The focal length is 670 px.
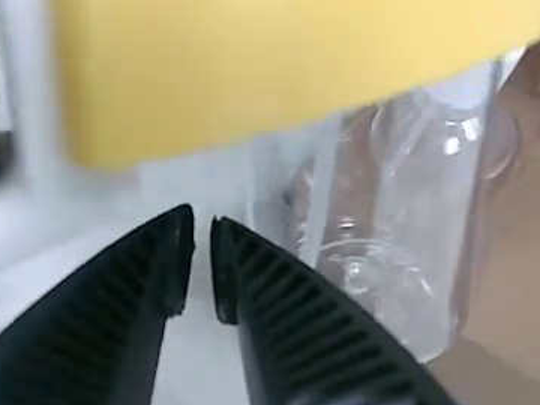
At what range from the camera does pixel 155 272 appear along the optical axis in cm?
12.4

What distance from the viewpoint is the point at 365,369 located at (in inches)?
3.88

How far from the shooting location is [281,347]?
10.5 cm

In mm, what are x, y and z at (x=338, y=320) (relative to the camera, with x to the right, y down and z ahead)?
(11, 19, 109)

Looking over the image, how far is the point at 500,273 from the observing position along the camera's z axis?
10.88 inches

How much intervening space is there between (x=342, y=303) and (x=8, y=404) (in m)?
0.05

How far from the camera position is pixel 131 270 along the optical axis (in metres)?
0.12

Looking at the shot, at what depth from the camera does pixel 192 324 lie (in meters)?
0.27

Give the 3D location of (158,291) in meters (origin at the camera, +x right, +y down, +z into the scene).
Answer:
(-0.021, 0.016, 0.125)

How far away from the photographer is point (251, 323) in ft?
0.37

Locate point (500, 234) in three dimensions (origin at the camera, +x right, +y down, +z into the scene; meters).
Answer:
(0.096, 0.013, 0.289)

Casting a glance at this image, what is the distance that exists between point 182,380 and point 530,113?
8.04 inches

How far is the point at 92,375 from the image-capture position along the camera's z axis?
0.314 ft

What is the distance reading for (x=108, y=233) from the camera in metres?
0.31
